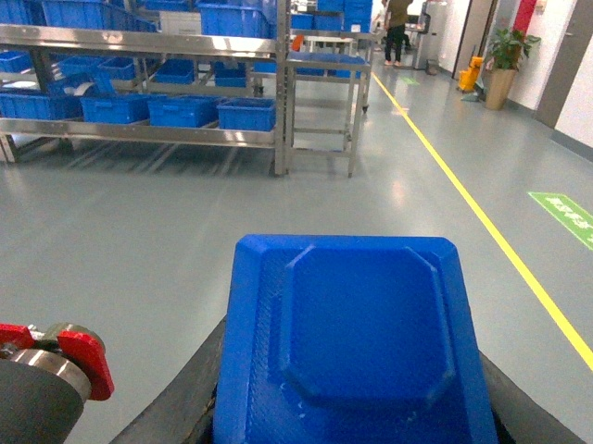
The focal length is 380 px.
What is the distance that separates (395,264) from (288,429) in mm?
34

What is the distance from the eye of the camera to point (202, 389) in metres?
0.066

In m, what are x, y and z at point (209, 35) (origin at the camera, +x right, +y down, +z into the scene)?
(-0.549, -1.129, 2.140)

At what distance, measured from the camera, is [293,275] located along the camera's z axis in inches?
2.66

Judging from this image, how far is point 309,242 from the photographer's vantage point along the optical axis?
72 millimetres

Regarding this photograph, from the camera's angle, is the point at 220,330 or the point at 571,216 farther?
the point at 571,216

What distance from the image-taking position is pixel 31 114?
243.2 centimetres

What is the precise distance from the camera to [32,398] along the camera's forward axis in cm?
31.1

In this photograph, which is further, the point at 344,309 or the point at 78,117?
the point at 78,117

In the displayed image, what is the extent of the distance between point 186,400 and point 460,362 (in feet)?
0.157

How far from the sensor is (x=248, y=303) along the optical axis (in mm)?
67

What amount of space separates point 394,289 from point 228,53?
7.896 ft

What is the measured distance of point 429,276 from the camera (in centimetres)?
7.0

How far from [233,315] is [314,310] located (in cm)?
1.4

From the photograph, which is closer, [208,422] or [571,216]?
[208,422]

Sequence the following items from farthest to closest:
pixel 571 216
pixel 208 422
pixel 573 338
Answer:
1. pixel 571 216
2. pixel 573 338
3. pixel 208 422

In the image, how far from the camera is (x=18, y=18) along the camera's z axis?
2.141 meters

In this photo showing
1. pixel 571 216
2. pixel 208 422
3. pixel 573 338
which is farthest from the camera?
pixel 571 216

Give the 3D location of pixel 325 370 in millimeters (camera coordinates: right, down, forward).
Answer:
(3, 23, 62)

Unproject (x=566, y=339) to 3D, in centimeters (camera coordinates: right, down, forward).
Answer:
(103.5, 42.9, 147.7)

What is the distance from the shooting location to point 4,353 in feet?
1.173
